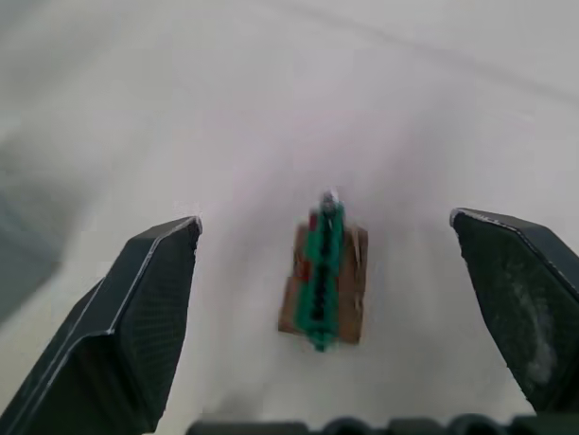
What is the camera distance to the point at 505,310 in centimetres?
7.7

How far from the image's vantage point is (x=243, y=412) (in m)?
0.107

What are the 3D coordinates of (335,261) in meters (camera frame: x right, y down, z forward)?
(0.014, 0.014, 0.117)

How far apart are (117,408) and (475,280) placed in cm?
8.0

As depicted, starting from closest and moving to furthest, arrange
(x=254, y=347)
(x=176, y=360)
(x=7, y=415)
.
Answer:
(x=7, y=415)
(x=176, y=360)
(x=254, y=347)

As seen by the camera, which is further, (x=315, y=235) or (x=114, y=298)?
(x=315, y=235)

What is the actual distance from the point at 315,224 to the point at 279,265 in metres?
0.020

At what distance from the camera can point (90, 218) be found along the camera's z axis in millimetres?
157

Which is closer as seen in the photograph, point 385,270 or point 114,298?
point 114,298

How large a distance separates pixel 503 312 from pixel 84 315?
0.080 m

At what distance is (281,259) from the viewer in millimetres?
132

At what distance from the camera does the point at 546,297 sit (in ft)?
0.211

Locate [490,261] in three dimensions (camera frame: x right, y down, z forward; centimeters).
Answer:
(4.5, 1.0, 8.3)

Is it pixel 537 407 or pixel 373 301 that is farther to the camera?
pixel 373 301

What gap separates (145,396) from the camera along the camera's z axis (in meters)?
0.065

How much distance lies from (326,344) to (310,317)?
1.0 cm

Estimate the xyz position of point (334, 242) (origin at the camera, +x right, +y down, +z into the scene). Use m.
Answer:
(0.014, 0.008, 0.119)

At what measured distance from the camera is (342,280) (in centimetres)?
11.8

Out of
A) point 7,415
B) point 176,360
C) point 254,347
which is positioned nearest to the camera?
point 7,415

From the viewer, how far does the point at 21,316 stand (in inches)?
5.44

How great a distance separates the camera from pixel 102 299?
0.063 m

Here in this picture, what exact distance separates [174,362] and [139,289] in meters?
0.024
